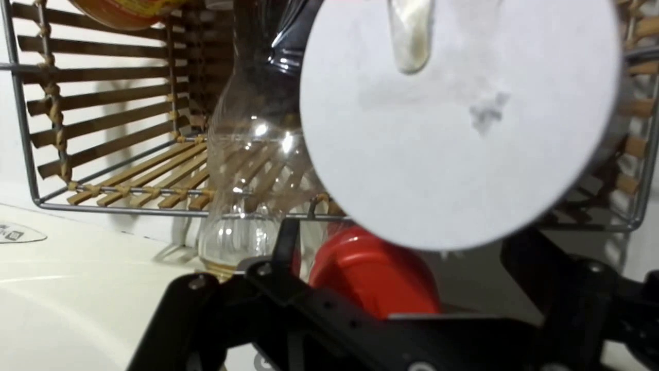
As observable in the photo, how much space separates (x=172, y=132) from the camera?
0.286m

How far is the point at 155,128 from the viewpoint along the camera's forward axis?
277 mm

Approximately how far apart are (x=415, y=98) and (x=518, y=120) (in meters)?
0.025

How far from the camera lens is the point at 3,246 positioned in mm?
290

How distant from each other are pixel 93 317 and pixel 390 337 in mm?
255

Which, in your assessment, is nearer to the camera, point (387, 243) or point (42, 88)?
point (387, 243)

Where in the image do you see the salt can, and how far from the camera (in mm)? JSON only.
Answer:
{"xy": [458, 129], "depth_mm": 90}

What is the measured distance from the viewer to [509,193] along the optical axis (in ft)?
0.283

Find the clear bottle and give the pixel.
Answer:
(246,170)

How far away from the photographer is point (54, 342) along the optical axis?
0.258 metres

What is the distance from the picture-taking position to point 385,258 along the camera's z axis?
172 mm

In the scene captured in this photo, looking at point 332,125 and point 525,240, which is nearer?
point 332,125

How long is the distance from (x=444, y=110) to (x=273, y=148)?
4.31 inches

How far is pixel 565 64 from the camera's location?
75mm

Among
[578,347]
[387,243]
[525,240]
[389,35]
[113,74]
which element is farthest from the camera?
[113,74]

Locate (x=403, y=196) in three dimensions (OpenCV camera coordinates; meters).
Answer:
(0.020, 0.002, 0.104)

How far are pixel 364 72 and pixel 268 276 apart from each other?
0.065 metres

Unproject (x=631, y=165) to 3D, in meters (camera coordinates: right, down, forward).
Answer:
(0.147, -0.011, 0.185)

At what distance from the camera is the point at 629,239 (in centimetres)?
27.7
